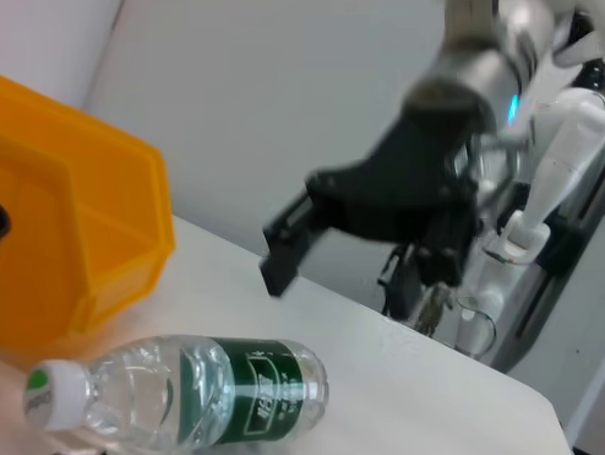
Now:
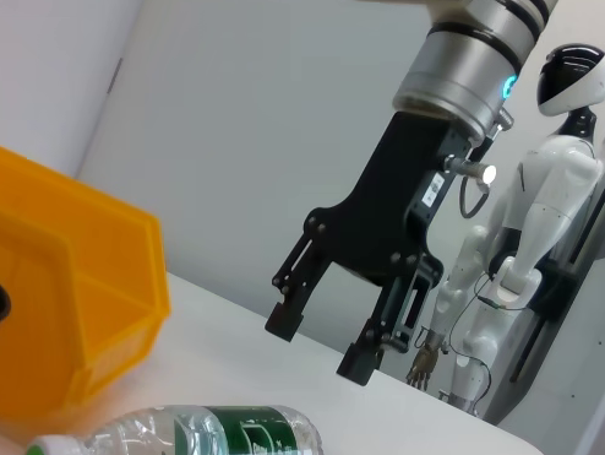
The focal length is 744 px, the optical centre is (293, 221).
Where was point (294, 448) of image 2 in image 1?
[300, 381]
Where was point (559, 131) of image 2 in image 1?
[572, 84]
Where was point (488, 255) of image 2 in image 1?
[495, 210]
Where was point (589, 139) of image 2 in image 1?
[603, 92]
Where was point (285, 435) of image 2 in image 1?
[291, 368]
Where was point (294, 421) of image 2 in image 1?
[300, 355]
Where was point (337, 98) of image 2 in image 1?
[347, 38]
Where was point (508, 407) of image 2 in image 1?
[512, 362]
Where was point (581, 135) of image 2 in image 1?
[594, 88]
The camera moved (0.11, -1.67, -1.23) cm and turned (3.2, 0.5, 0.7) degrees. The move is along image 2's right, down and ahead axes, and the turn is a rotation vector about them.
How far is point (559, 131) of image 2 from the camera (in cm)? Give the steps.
Same point in image 1: (572, 84)
Lens distortion: small
With the camera's turn undone = (572, 84) rotated by (-3.2, -0.5, -0.7) degrees = (561, 124)
Parallax in y = 124 - 131 = -7 px, too small to triangulate
Depth: about 210.3 cm
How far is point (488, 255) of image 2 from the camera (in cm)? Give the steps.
Same point in image 1: (495, 210)
Lens distortion: small
With the camera's turn undone = (495, 210) rotated by (-3.2, -0.5, -0.7) degrees = (488, 249)
Parallax in y = 249 - 255 = -6 px, too small to triangulate
Depth: about 225.7 cm
